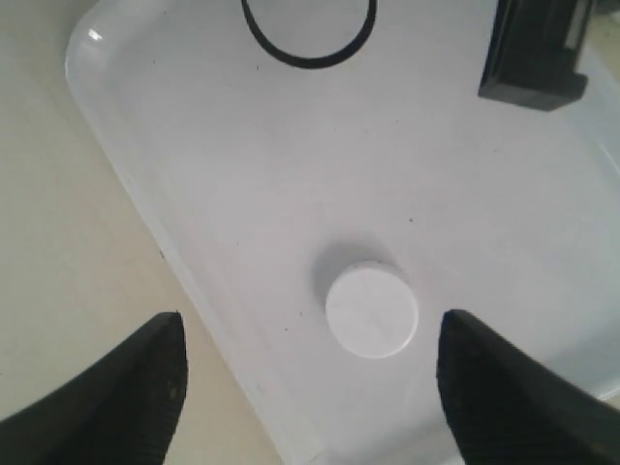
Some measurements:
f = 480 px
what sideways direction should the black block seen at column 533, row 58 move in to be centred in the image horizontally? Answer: Left
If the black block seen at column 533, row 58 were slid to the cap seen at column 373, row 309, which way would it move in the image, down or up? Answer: Down
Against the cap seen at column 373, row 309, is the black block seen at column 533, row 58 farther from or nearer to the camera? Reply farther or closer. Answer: Closer
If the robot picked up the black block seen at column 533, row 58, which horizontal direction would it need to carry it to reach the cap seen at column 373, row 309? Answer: Left
